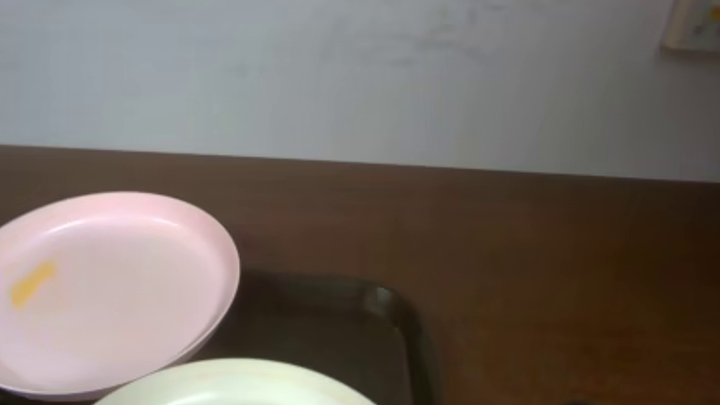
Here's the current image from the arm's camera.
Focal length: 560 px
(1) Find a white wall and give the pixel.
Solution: column 252, row 18
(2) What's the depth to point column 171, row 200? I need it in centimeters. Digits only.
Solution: 41.5
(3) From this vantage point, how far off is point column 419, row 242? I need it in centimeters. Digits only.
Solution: 49.2
